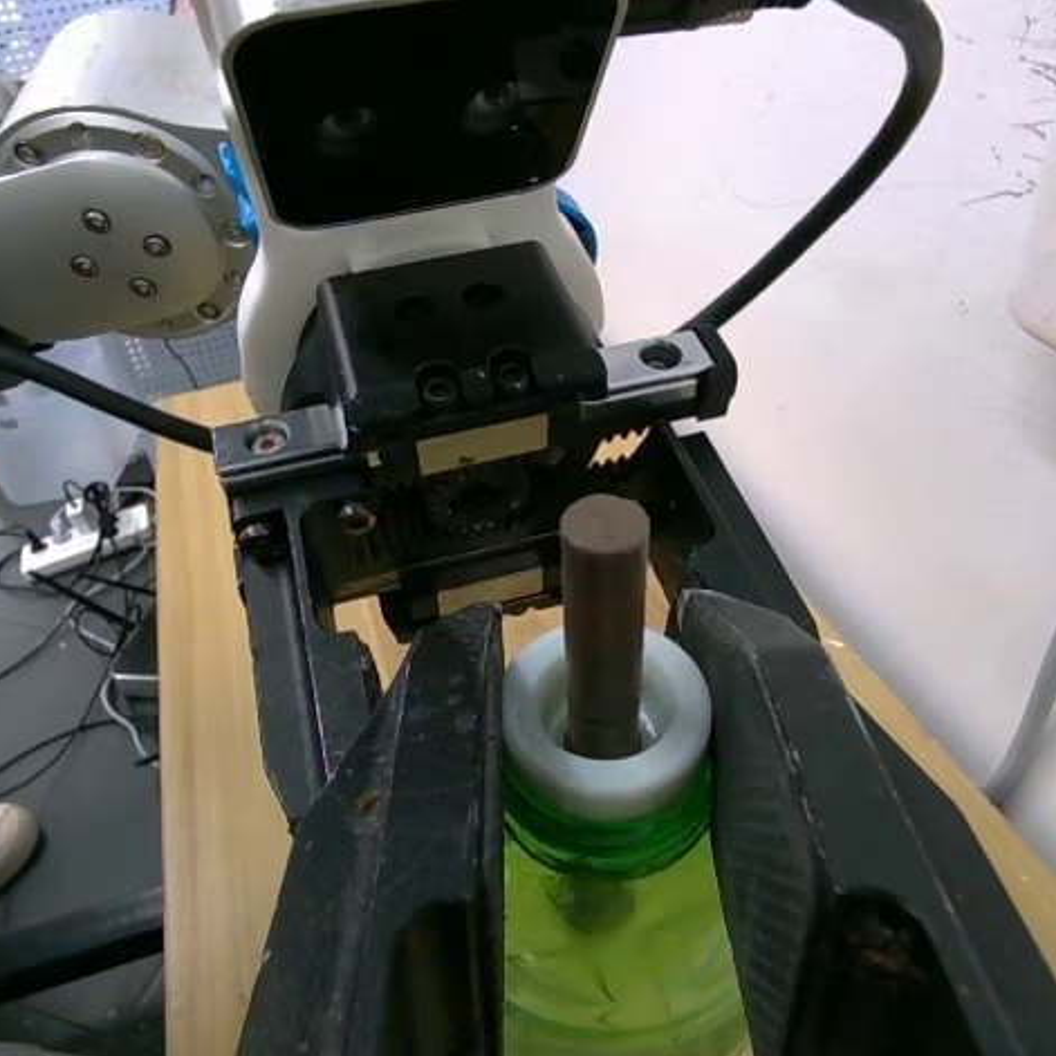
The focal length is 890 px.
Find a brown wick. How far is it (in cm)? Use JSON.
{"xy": [601, 615], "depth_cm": 7.6}
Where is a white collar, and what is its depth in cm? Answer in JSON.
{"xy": [610, 788], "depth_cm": 7.9}
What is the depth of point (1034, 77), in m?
0.25
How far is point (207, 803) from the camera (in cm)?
35.4
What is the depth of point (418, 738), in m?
0.07
